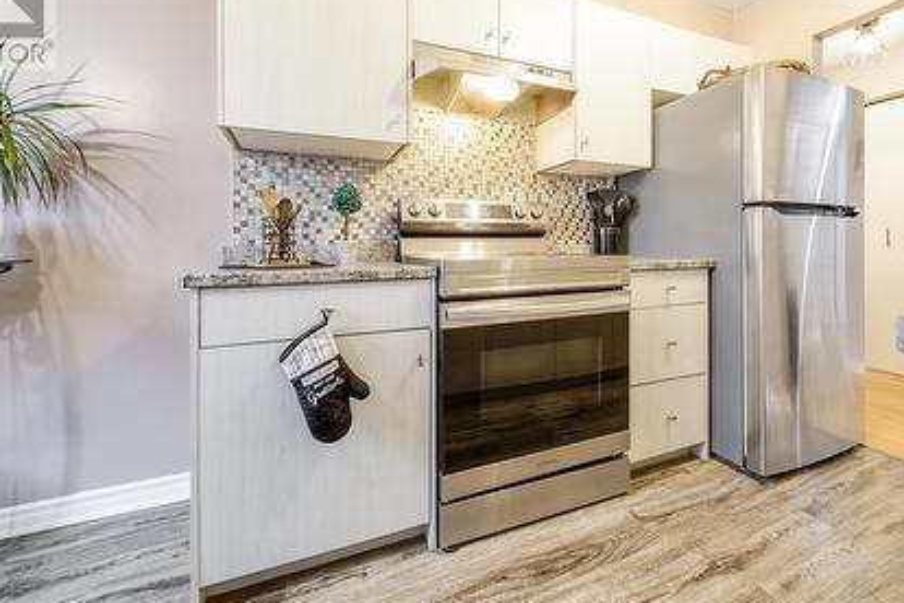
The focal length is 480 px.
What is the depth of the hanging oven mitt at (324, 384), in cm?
125.9
